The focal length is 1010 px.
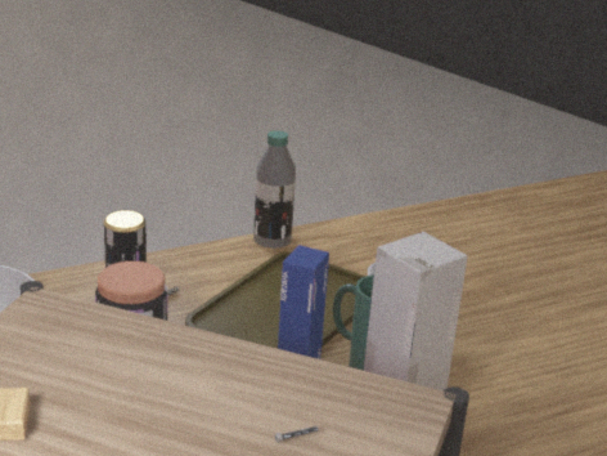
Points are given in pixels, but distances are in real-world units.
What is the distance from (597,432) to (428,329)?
245 mm

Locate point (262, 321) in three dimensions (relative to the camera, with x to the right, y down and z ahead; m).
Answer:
(-0.053, 0.122, 1.312)

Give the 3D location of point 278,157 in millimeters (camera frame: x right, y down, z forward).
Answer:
(-36, -100, 1448)

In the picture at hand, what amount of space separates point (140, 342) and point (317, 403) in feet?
0.468

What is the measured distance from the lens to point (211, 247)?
1.490 metres

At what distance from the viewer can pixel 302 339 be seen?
1.106 metres

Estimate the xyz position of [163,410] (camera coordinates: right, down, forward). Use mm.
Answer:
(-92, 120, 660)

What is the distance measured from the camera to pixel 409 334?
1.071 meters

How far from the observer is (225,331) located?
1.284 m

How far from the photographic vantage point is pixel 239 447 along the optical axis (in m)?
0.632

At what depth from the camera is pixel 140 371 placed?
69.7cm

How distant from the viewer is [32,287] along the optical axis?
788 millimetres

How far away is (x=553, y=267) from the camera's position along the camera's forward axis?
150.3 cm

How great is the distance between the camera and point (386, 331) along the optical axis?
3.610ft
